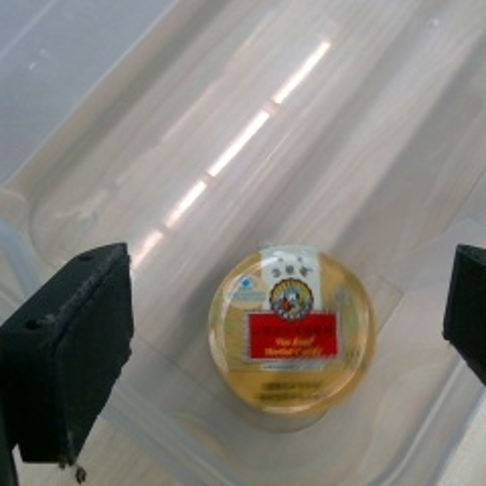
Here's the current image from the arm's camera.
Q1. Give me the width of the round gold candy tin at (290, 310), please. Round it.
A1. The round gold candy tin at (290, 310): about 7 cm.

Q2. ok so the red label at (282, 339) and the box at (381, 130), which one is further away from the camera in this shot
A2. The box is further away.

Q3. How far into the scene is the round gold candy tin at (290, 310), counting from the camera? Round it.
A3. Somewhere near 18 cm.

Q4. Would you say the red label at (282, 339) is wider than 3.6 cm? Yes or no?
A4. No

